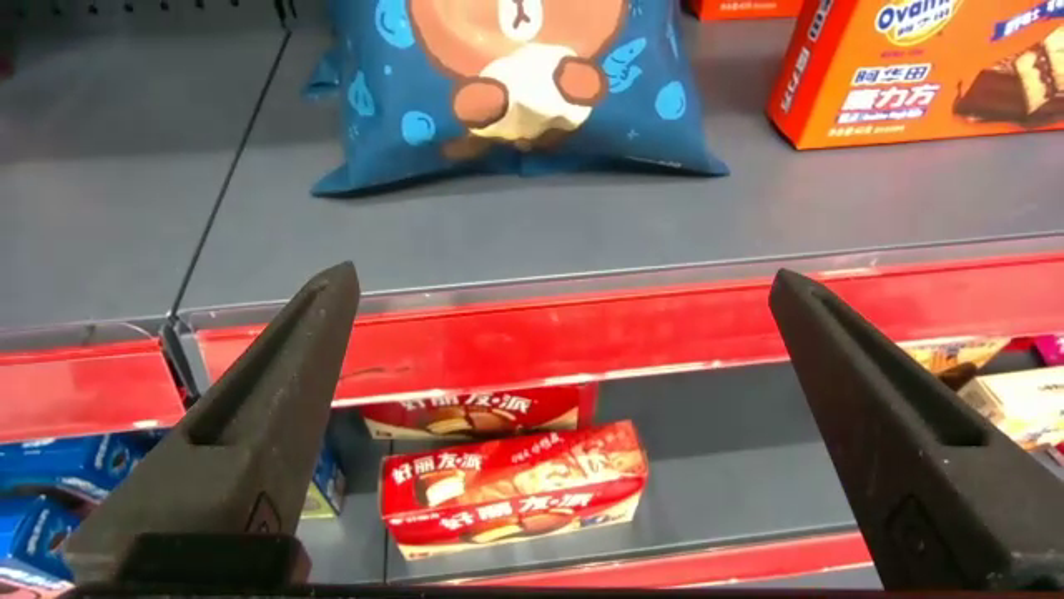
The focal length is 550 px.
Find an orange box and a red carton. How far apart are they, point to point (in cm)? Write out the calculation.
Orange box: at (923, 67), depth ≈ 26.0 cm
Red carton: at (506, 483), depth ≈ 47.2 cm
Difference in the image plane ≈ 34.3 cm
Depth difference = 47.2 − 26.0 = 21.2 cm
Distance = √(difference in the image plane² + depth difference²) = √(34.3² + 21.2²) = 40.3 cm
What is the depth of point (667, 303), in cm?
23.1
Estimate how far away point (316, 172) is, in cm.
28.5
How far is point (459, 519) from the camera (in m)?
0.477
